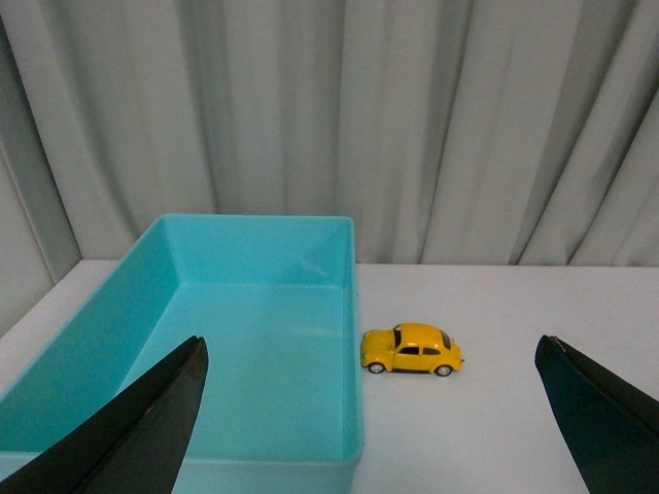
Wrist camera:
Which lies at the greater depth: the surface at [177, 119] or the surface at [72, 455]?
the surface at [177, 119]
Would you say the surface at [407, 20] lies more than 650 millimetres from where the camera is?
no
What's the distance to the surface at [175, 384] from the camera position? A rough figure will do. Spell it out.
eighty-two millimetres
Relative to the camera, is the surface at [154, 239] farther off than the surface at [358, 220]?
no
